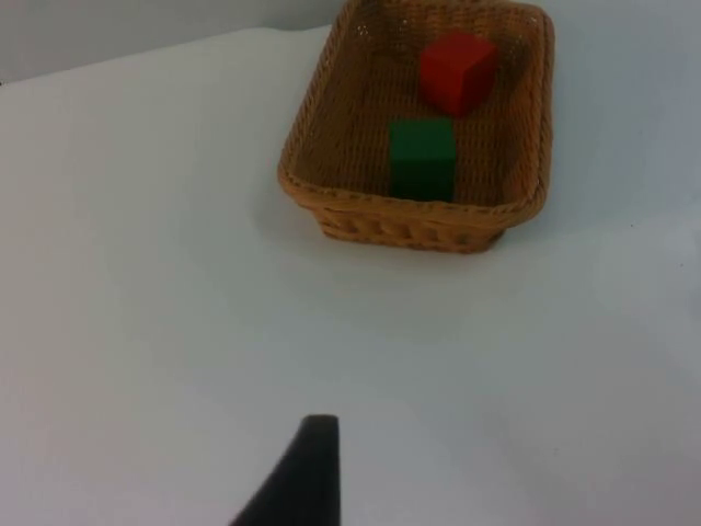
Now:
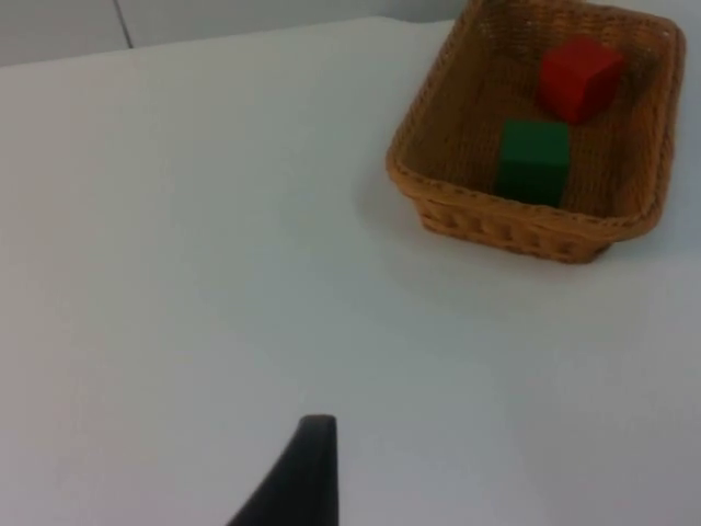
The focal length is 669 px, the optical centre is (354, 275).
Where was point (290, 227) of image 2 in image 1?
[189, 251]
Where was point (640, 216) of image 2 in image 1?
[526, 200]
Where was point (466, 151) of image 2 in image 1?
[358, 154]
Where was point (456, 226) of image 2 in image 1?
[356, 230]
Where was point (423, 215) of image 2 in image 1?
[322, 223]
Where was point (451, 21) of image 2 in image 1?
[328, 26]
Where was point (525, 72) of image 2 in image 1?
[406, 71]
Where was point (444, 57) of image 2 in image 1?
[324, 63]
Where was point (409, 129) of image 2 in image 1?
[297, 139]
